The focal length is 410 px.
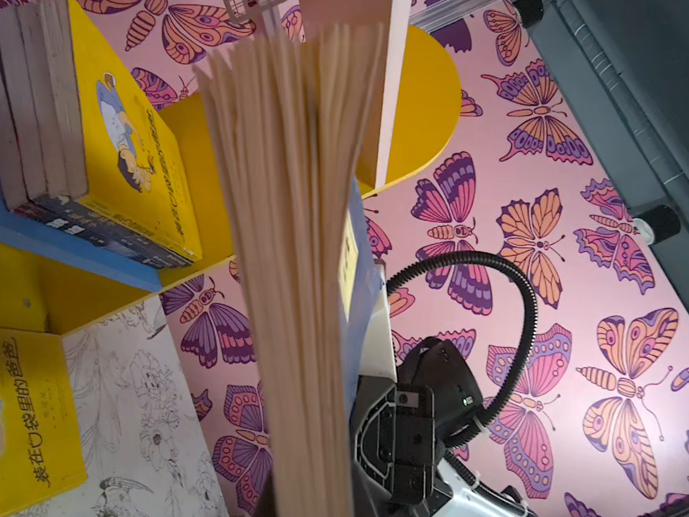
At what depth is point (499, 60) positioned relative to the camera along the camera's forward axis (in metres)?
0.94

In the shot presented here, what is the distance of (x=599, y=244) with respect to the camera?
88.0cm

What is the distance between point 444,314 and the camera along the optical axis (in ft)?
2.80

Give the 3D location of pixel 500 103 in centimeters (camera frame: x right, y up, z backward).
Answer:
(33.3, 31.5, -92.1)

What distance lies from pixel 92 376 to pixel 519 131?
0.89 meters

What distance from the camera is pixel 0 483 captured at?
313mm

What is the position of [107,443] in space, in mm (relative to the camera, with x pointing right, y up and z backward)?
(-284, -206, -480)

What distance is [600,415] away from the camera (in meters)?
0.83

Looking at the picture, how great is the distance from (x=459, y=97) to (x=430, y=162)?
0.270ft

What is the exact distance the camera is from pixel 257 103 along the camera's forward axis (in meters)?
0.07

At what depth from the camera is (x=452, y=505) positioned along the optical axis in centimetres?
40.4

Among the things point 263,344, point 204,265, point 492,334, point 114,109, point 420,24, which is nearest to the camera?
point 263,344

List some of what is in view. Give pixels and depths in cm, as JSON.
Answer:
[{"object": "pages", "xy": [295, 270], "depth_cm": 6.7}]

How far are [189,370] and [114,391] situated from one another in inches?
11.96

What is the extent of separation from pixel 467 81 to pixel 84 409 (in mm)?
905

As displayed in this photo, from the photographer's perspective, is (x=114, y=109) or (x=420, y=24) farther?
(x=420, y=24)

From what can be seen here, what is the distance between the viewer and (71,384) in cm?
45.7

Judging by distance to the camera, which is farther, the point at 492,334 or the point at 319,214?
the point at 492,334
